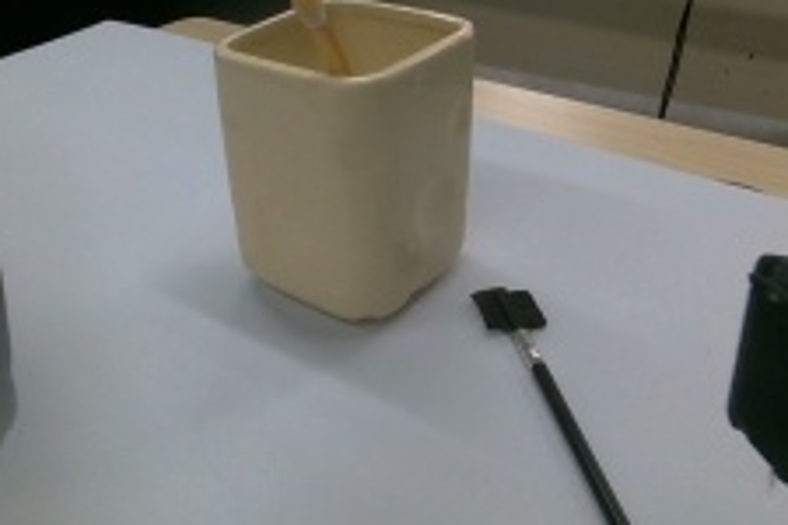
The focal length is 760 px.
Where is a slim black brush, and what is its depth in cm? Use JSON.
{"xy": [583, 460], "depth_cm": 24.8}
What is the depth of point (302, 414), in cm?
28.0
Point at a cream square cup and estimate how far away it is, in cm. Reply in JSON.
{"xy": [351, 155], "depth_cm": 27.0}
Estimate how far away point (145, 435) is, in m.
0.277
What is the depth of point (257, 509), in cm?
24.7
